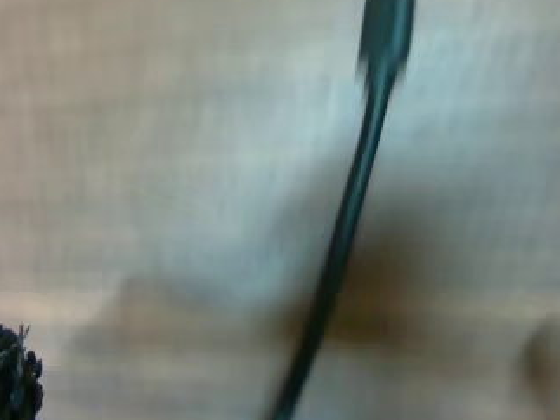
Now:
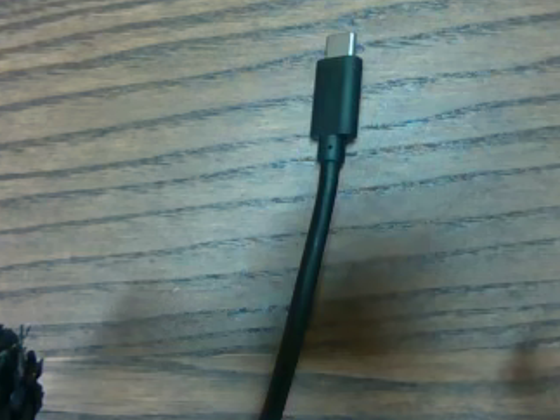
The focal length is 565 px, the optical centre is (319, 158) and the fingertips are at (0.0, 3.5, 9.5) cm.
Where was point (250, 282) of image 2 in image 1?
[276, 253]
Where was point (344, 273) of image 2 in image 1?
[374, 246]
